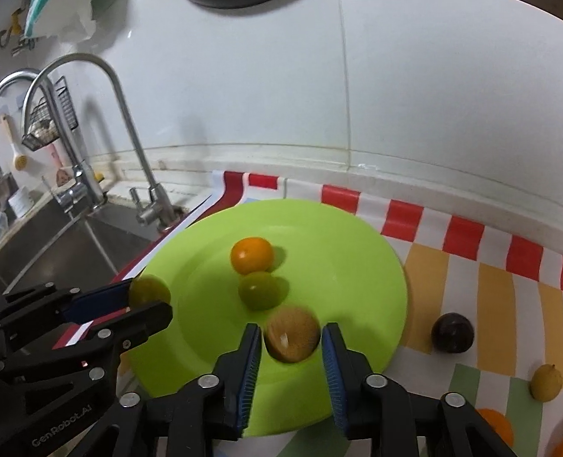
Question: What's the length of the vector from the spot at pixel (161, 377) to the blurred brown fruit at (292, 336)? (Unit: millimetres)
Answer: The spot at pixel (161, 377) and the blurred brown fruit at (292, 336) sit about 105 millimeters from each other.

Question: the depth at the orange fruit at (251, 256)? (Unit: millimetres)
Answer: The depth of the orange fruit at (251, 256) is 206 millimeters.

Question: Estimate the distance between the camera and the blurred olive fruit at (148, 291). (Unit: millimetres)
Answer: Looking through the camera, the blurred olive fruit at (148, 291) is about 152 millimeters away.

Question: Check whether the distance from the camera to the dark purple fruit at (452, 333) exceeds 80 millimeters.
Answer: Yes

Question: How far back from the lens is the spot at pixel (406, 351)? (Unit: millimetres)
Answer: The depth of the spot at pixel (406, 351) is 147 millimeters.

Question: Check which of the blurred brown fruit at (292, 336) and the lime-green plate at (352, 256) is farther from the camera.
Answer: Depth comparison of the blurred brown fruit at (292, 336) and the lime-green plate at (352, 256): the farther is the lime-green plate.

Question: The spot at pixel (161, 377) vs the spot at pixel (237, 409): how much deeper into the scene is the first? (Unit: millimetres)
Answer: The difference in camera distance, the spot at pixel (161, 377) minus the spot at pixel (237, 409), is 78 millimeters.

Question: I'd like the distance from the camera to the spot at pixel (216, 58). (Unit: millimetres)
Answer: Seen from the camera, the spot at pixel (216, 58) lies at a depth of 259 millimeters.

